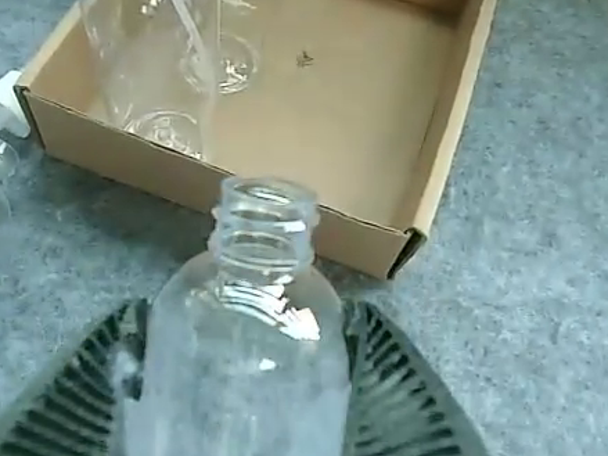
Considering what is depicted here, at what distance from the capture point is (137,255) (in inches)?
9.17

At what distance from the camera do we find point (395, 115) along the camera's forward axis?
27.6 cm

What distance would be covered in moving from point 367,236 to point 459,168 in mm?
76

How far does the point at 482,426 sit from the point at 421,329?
0.122ft

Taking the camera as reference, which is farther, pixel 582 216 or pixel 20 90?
pixel 582 216

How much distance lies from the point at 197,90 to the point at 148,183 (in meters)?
0.042

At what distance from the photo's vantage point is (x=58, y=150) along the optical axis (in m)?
0.240

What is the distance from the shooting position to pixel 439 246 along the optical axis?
0.819 feet

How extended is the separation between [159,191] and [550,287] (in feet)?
0.508

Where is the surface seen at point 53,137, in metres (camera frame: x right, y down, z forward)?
(-0.096, -0.034, 0.233)

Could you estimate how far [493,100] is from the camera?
28.9 cm

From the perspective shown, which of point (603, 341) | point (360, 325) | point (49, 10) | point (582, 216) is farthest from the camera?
point (49, 10)

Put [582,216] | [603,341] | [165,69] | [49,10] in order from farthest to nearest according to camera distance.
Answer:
[49,10]
[582,216]
[603,341]
[165,69]

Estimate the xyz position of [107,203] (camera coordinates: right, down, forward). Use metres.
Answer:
(-0.077, -0.010, 0.241)

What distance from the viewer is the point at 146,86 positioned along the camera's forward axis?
0.693 feet

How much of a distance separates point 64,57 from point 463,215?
0.168 metres

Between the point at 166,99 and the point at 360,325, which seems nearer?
the point at 360,325

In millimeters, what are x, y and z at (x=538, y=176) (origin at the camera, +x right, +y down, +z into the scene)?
(99, -22, 271)

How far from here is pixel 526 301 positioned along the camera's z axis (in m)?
0.243

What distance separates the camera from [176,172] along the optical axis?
22.2 centimetres

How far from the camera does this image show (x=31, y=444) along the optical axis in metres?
0.084

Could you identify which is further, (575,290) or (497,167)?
(497,167)

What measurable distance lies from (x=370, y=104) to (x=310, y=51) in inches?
1.56
